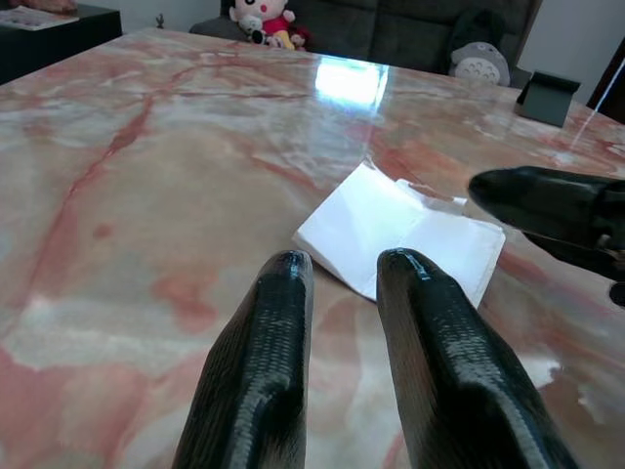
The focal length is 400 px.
Can you tell how far the point at (493, 282) is from the camera? -> 25.6 cm
The point at (467, 170) — depth? -> 40.6 cm
Tell me how far into the scene the point at (31, 197) sits, measured from the camera. -> 25.2 cm
